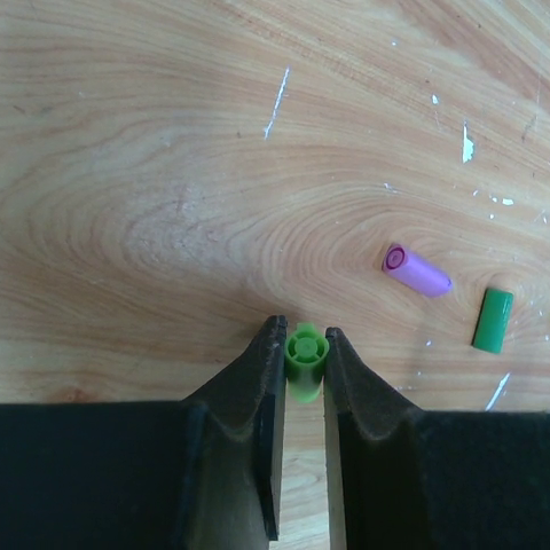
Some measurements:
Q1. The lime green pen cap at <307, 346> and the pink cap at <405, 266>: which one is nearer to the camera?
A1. the lime green pen cap

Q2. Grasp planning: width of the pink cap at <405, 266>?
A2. about 0.5in

